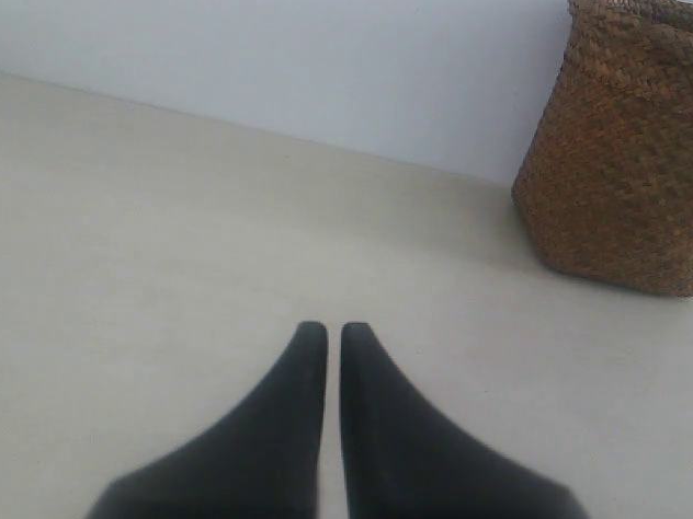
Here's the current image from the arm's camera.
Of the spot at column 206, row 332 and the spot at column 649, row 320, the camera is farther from the spot at column 649, row 320.
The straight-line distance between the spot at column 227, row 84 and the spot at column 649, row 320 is 515 millimeters.
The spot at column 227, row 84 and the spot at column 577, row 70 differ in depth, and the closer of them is the spot at column 577, row 70.
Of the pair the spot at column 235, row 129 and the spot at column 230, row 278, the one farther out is the spot at column 235, row 129.
